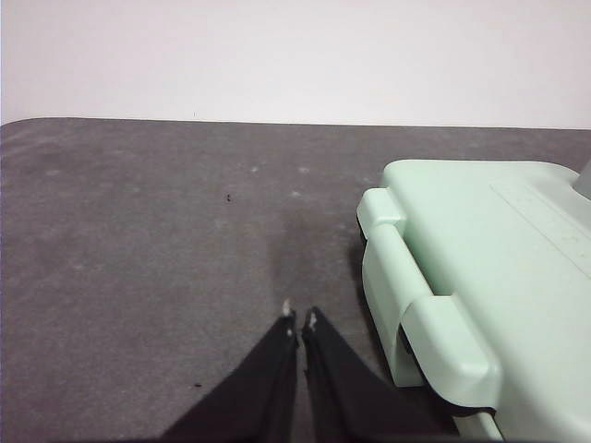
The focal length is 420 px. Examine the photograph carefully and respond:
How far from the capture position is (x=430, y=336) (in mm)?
194

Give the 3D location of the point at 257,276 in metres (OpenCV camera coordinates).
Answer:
(-0.037, 0.045, 0.345)

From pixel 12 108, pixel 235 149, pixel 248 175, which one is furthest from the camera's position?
pixel 12 108

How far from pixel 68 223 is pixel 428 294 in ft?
1.11

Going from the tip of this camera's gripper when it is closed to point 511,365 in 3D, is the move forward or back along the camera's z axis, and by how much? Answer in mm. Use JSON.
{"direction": "forward", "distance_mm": 48}

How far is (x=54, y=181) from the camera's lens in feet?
1.54

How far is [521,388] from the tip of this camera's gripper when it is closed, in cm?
10.0

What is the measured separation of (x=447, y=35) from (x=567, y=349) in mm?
610

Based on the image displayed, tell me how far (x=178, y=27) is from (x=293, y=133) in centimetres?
22.4

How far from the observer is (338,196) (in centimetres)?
48.2

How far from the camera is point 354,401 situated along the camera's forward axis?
7.4 centimetres

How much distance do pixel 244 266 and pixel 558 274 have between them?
0.23m

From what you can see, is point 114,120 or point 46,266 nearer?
point 46,266

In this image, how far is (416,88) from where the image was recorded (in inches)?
27.62

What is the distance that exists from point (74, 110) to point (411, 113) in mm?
547

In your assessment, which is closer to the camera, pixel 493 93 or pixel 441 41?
pixel 441 41

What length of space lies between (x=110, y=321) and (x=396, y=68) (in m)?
0.58

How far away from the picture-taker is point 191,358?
0.27m

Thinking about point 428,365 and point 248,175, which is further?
point 248,175

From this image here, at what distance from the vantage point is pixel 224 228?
40.7 centimetres

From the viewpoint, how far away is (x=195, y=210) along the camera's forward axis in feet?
1.42

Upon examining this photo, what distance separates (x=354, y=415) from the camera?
0.231ft

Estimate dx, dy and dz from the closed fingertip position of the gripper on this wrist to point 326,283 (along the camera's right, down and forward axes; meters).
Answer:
(0.019, 0.021, 0.219)

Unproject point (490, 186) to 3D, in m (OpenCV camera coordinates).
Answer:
(0.138, -0.026, 0.310)

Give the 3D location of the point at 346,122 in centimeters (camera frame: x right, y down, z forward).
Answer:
(7.6, -17.1, 71.9)

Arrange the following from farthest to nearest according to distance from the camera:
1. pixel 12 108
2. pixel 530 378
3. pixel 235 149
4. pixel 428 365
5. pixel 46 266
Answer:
pixel 12 108
pixel 235 149
pixel 46 266
pixel 428 365
pixel 530 378

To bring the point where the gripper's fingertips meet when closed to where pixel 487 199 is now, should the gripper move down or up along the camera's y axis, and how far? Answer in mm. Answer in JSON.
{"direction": "up", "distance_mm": 45}
